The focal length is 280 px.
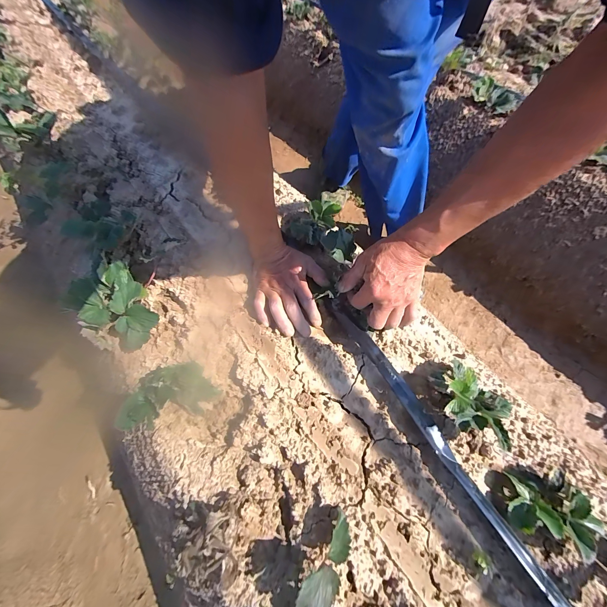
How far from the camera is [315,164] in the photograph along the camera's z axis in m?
1.09

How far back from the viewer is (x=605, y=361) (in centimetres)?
63.1

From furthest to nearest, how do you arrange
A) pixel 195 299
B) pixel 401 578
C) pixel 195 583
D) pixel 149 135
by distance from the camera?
pixel 149 135 → pixel 195 299 → pixel 195 583 → pixel 401 578

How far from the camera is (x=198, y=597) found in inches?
12.95

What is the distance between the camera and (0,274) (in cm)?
82.5

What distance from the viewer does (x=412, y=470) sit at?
1.163 feet

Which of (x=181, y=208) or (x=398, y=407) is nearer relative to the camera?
(x=398, y=407)

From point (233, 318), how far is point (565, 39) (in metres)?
1.77

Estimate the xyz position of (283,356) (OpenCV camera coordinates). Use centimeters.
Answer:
(-3.0, 8.0, 41.6)

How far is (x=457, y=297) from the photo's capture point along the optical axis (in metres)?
0.78

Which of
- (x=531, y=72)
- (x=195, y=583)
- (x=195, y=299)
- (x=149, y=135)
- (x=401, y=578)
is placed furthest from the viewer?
(x=531, y=72)

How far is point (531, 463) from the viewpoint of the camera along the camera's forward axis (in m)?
0.36

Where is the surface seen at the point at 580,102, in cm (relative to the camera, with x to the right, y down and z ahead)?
(22.1, -16.0, 22.1)

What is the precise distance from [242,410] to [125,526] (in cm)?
43.9

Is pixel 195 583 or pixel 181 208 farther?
pixel 181 208

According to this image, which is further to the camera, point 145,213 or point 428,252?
point 145,213

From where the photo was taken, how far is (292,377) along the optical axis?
0.40 meters

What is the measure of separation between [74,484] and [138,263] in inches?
19.35

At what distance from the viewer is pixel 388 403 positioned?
1.268 ft

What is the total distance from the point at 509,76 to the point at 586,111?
1.23 m

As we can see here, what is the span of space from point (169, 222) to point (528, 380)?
2.884 ft

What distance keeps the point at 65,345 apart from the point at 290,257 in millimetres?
743

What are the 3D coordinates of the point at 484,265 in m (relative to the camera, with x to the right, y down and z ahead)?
(0.493, -0.104, 0.756)
